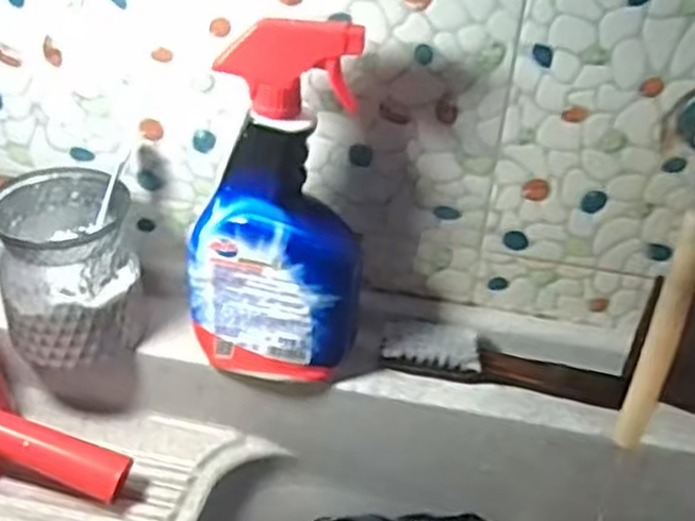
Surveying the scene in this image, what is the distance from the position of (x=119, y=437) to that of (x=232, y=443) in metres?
0.092

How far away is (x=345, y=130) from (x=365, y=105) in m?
0.027

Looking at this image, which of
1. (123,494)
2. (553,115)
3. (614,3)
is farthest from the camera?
(123,494)

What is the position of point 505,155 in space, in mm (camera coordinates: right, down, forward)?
(114, -76, 593)

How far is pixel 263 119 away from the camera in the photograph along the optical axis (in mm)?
531

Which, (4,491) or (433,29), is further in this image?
(4,491)

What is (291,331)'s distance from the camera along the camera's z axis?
608 mm

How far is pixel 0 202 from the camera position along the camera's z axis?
2.036 feet

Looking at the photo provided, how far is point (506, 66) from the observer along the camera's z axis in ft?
1.813

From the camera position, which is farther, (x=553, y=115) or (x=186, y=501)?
(x=186, y=501)

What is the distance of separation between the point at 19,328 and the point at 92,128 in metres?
0.164

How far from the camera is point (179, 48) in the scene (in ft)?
1.958

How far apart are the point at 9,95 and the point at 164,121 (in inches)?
4.95

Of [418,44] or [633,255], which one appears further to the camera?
[633,255]

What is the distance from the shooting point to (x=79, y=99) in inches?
25.13

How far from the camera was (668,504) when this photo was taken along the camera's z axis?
0.621m

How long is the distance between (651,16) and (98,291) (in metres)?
0.427

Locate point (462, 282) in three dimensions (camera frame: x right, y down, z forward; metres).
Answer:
(0.094, 0.018, 0.668)

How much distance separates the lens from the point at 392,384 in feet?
2.102

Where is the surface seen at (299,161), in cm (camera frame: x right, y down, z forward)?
(-3.2, -6.7, 55.9)

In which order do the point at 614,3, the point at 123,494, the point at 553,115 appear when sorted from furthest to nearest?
the point at 123,494 > the point at 553,115 > the point at 614,3

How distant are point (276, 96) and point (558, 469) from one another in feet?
1.145

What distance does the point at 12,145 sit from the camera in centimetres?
67.7
